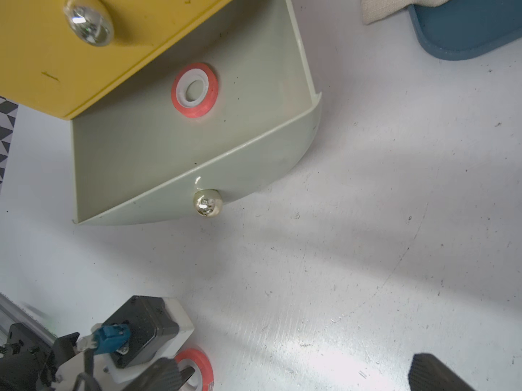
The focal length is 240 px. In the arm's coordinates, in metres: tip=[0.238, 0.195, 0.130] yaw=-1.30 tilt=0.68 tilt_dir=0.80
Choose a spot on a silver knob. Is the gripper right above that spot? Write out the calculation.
Silver knob: at (88, 15)
Spot straight below the gripper: (335, 305)
Gap right in the image ≈ -0.106 m
Gap up in the image ≈ 0.159 m
Image right, in the arm's axes = (cos(yaw), sin(yaw)) = (cos(-1.30), sin(-1.30)) = (0.267, -0.964)
Image up, in the arm's axes = (-sin(yaw), cos(yaw)) = (0.964, 0.267)
Move = gap right × image right + gap up × image up = -0.106 × (0.267, -0.964) + 0.159 × (0.964, 0.267) = (0.125, 0.145) m
Goal = tip + move = (0.238, 0.195) + (0.125, 0.145) = (0.363, 0.340) m
Distance to move = √(0.125² + 0.145²) = 0.191 m
Lined up (within 0.02 m)? 0.191 ≥ 0.02, so no
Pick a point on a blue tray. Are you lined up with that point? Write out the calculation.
Blue tray: at (461, 29)
Spot straight below the gripper: (335, 305)
Gap right in the image ≈ 0.099 m
Gap up in the image ≈ 0.202 m
Image right, in the arm's axes = (cos(yaw), sin(yaw)) = (cos(-1.30), sin(-1.30)) = (0.267, -0.964)
Image up, in the arm's axes = (-sin(yaw), cos(yaw)) = (0.964, 0.267)
Move = gap right × image right + gap up × image up = 0.099 × (0.267, -0.964) + 0.202 × (0.964, 0.267) = (0.221, -0.042) m
Goal = tip + move = (0.238, 0.195) + (0.221, -0.042) = (0.459, 0.153) m
Distance to move = √(0.221² + (-0.042)²) = 0.225 m
Lined up (within 0.02 m)? 0.225 ≥ 0.02, so no
